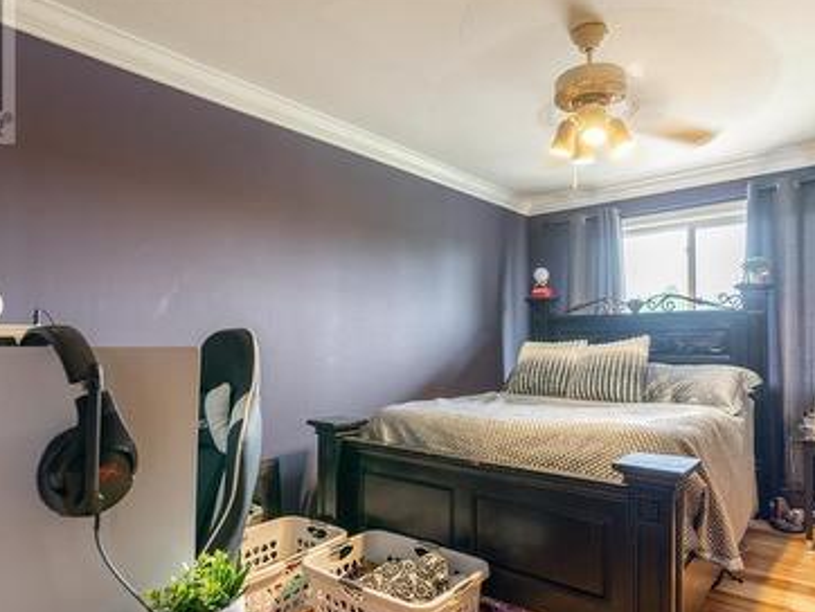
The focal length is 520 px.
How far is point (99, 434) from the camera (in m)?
0.548
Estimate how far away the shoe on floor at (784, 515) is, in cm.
305.3
